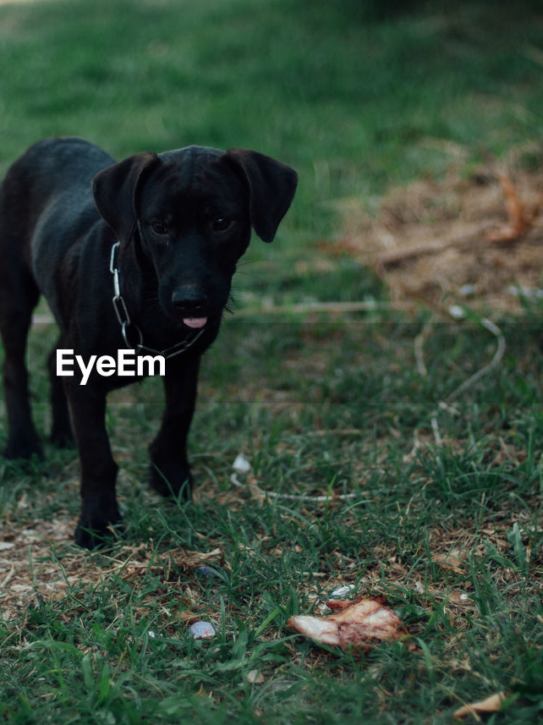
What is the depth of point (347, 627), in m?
2.49
